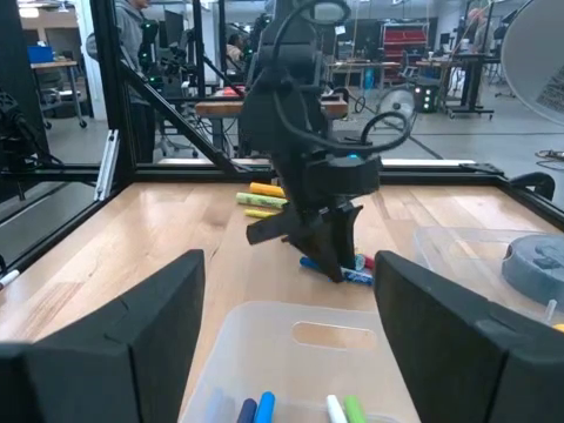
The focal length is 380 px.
Question: Please report the distance between the lens and the point at <296, 356>. Give it in millimetres. Roughly is fine. Spell it out.
Answer: Three hundred thirty-eight millimetres.

Question: Quick one: depth of the point at <67, 95>? Give it in millimetres. Roughly is fine. Spell it out.
Answer: Three thousand three hundred seventy-two millimetres.

Question: How much farther off is the point at <457, 253> than the point at <356, 183>? Give it in millimetres. Roughly is fine. Spell it out.
Answer: One hundred twenty-four millimetres.

